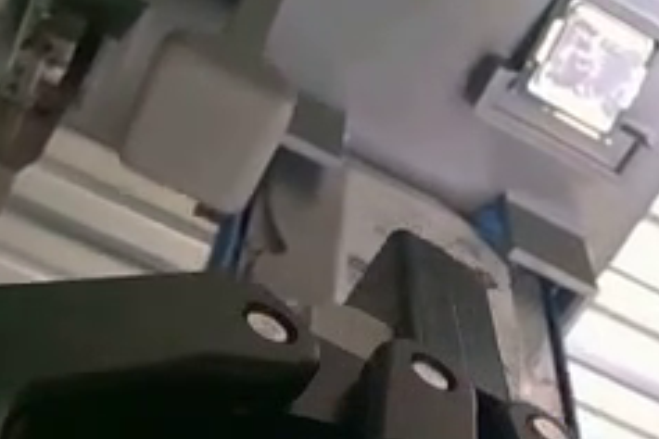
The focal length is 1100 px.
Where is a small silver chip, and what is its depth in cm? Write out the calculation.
Location: (588, 70)
Endpoints: (538, 43), (637, 92)
Size in pixels = sqrt((637 - 538)^2 + (92 - 43)^2) = 110 px
Actual size ≈ 3.5 cm
Depth = focal length * actual size / size in pixels = 1100 * 3.5 / 110 = 35.0 cm
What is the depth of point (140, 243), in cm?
39.3
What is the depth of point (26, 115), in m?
0.270
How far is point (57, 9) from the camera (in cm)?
28.2
